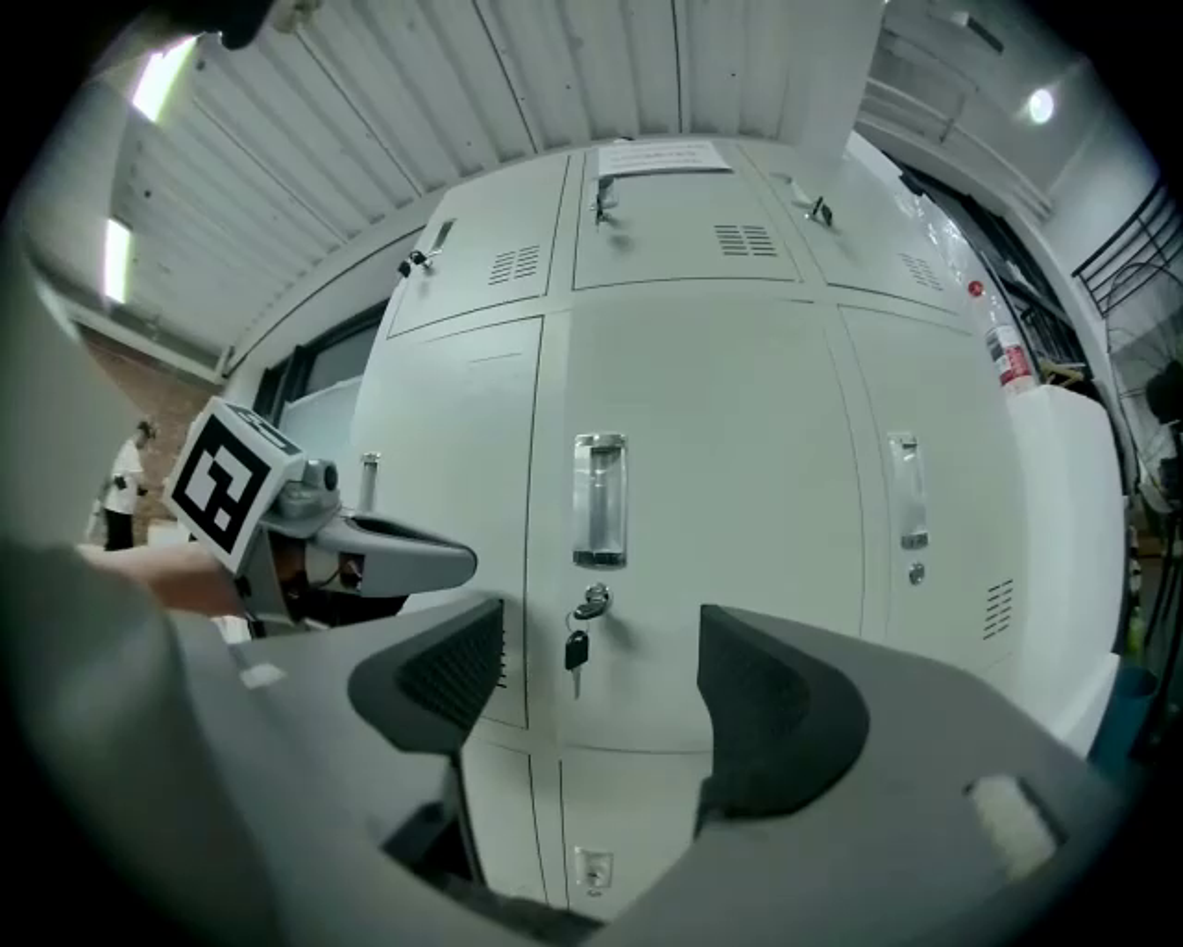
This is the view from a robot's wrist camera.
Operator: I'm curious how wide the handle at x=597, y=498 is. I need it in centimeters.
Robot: about 4.3 centimeters
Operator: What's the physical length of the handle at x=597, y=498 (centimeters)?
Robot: about 11.1 centimeters
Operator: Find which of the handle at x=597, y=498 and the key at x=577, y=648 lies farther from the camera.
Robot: the handle
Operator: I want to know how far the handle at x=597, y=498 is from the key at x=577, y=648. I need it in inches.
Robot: about 4.5 inches
